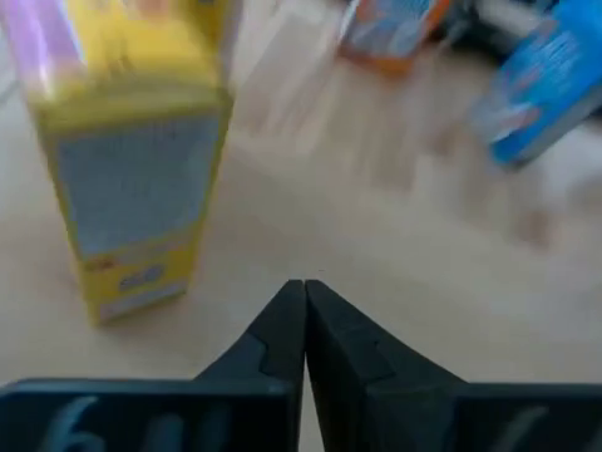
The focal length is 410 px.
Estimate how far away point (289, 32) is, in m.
0.41
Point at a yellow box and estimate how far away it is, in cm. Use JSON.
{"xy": [127, 96], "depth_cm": 8.5}
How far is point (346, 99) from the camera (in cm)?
37.4
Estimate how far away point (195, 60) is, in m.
0.09
